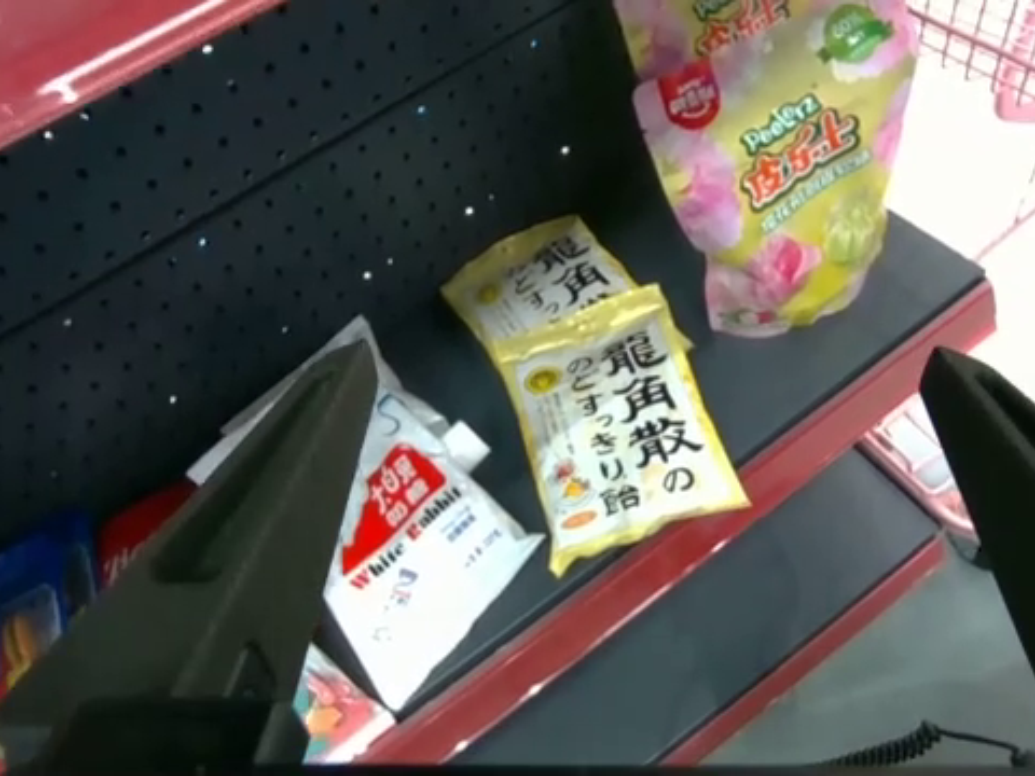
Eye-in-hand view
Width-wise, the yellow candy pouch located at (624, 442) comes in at 4.8 in.
